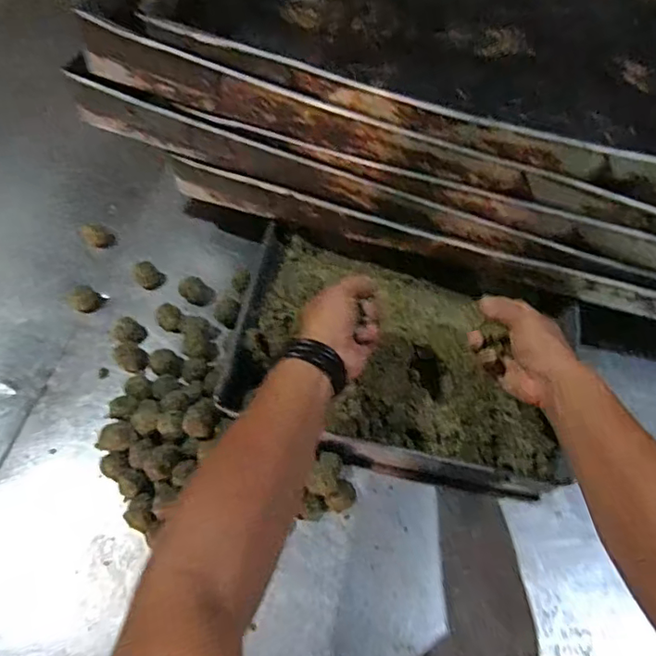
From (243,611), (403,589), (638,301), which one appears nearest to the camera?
(243,611)

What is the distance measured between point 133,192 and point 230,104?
0.316 metres

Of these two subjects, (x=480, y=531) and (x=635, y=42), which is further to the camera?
(x=635, y=42)

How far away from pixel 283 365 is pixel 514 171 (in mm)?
278

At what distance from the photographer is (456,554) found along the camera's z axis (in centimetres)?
54.5

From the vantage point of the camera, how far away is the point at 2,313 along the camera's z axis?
662 mm

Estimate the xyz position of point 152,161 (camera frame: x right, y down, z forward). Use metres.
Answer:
(-0.262, -0.248, 0.820)

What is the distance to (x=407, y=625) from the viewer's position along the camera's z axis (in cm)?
50.9

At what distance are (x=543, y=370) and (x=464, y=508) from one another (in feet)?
0.578

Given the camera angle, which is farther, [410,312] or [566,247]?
[410,312]

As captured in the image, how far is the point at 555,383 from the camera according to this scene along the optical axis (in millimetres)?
470

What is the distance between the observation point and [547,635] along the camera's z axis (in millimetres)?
510

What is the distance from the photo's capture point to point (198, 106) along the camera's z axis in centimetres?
55.0

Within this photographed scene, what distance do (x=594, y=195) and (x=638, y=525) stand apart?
0.943 feet

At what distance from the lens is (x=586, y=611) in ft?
1.708

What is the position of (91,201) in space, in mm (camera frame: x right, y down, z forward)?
(-335, -179, 778)

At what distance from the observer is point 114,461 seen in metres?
0.561

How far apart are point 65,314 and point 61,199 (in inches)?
7.63

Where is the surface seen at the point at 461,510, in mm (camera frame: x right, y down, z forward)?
(137, 187, 564)

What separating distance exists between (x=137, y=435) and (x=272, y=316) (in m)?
0.192

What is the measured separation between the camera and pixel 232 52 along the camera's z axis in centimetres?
49.0

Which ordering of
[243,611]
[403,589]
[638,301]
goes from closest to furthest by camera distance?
1. [243,611]
2. [403,589]
3. [638,301]

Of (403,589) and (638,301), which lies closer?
(403,589)
